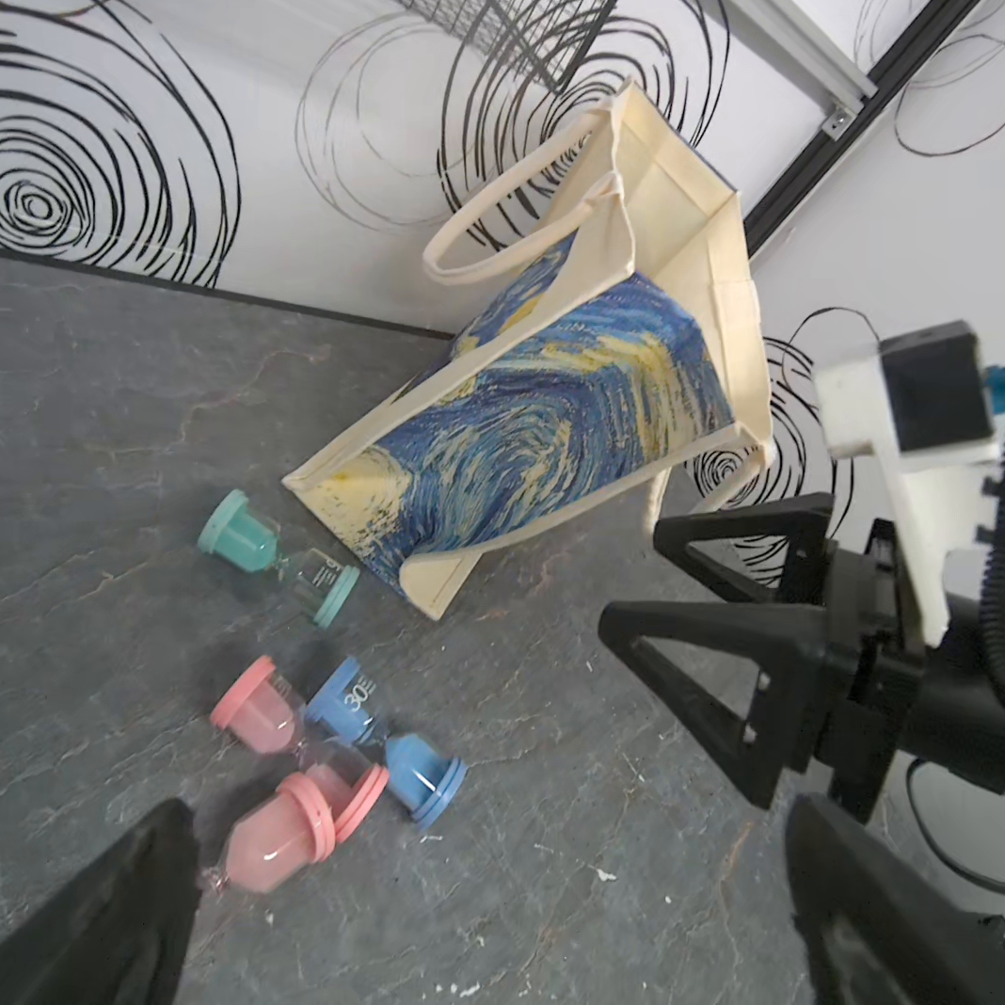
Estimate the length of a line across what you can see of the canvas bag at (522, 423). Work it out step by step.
Actual span ≈ 42.0 cm
Opposite edges: (369, 568), (741, 217)
Span in the image = √((741 - 369)² + (568 - 217)²) = 511 px
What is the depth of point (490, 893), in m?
0.39
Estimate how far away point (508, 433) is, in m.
0.44
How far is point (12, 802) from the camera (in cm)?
29.9
